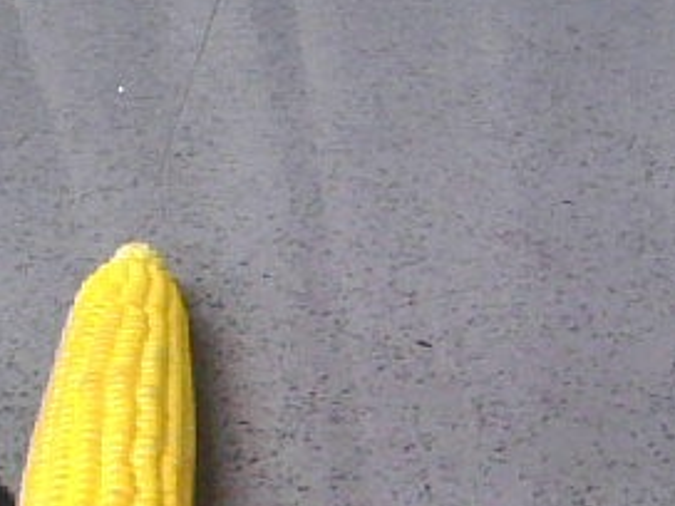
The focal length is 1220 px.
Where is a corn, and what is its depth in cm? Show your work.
Location: (107, 477)
Edge pixels: (27, 456), (193, 462)
Size in pixels = √((193 − 27)² + (462 − 456)²) = 166 px
Actual size ≈ 4.8 cm
Depth = focal length × actual size ÷ size in pixels = 1220 × 4.8 ÷ 166 = 35.3 cm
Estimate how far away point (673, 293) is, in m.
0.455
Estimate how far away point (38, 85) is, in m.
0.657
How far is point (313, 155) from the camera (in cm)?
56.7
